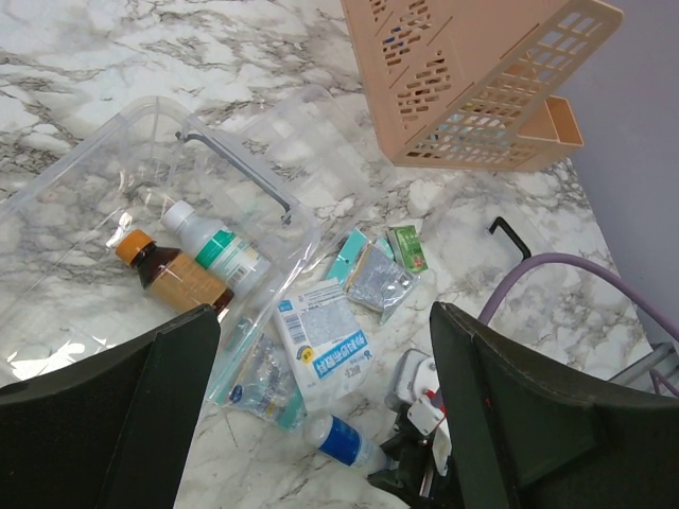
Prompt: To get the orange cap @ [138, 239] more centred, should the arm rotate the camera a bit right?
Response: No

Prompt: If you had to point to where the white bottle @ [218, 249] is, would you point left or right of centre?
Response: Left

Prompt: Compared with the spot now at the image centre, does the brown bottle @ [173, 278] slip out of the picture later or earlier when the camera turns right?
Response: Earlier

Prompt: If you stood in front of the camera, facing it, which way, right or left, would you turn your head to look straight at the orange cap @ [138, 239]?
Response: Right

